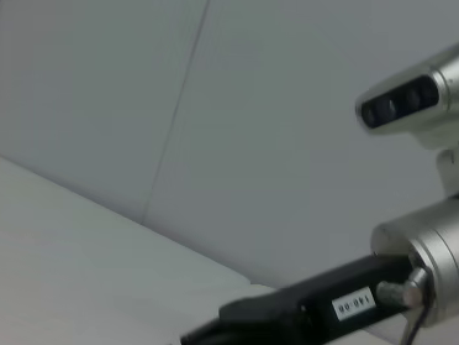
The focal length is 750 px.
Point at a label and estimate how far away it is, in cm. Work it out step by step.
Pixel: (358, 302)
Edge pixels: (335, 311), (372, 296)
Apparent size = sqrt((372 - 335)**2 + (311 - 296)**2) = 40 px
Real size ~ 2.3 cm
Distance from the camera = focal length * real size / apparent size = 750 * 2.3 / 40 = 43.1 cm
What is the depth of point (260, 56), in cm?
98.0
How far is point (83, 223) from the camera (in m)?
0.969
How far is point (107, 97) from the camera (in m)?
1.111
